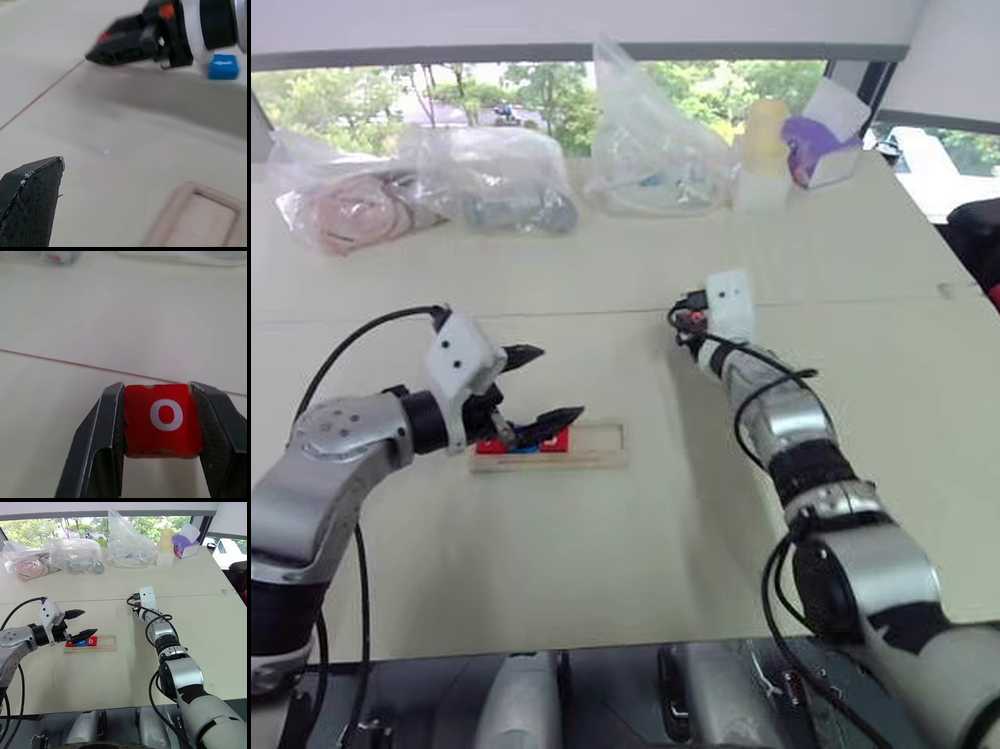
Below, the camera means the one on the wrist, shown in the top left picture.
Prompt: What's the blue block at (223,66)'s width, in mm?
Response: approx. 28 millimeters

